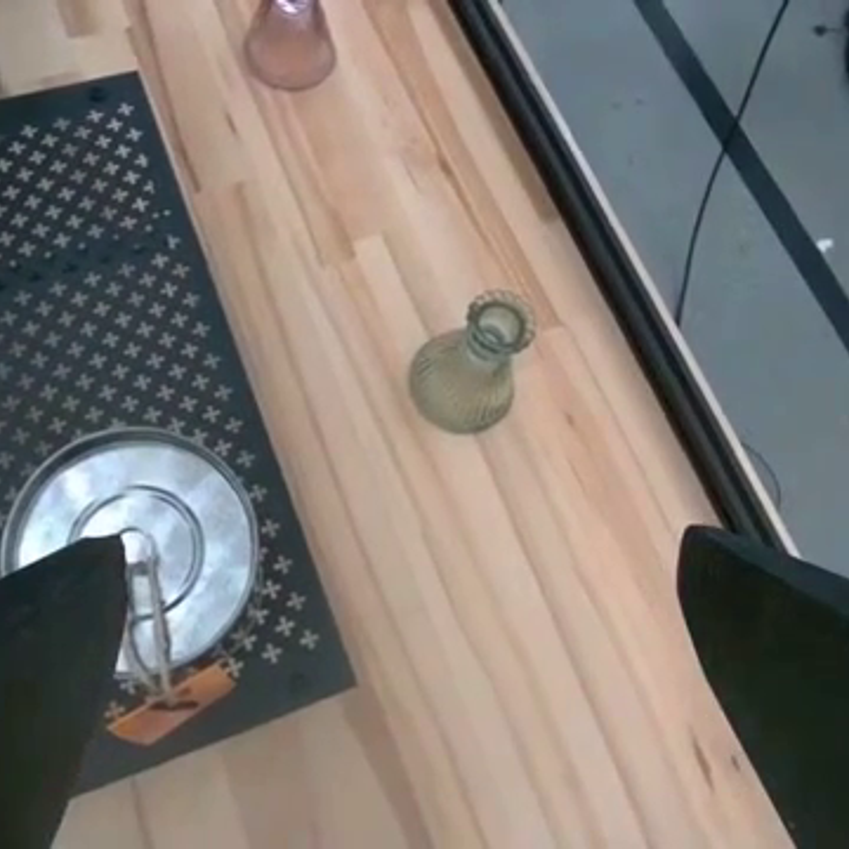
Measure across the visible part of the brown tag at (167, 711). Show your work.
Physical size ≈ 3.6 cm
Edges: (123, 738), (230, 674)
Size in pixels = √((230 − 123)² + (738 − 674)²) = 125 px
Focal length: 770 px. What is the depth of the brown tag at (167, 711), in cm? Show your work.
Distance from the camera = focal length × physical size ÷ size in pixels = 770 × 3.6 ÷ 125 = 22.2 cm
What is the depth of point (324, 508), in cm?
46.9
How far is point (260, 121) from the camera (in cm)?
55.6
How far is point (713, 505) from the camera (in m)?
0.494
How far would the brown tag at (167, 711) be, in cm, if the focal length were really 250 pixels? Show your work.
Distance from the camera = focal length × physical size ÷ size in pixels = 250 × 3.6 ÷ 125 = 7.2 cm
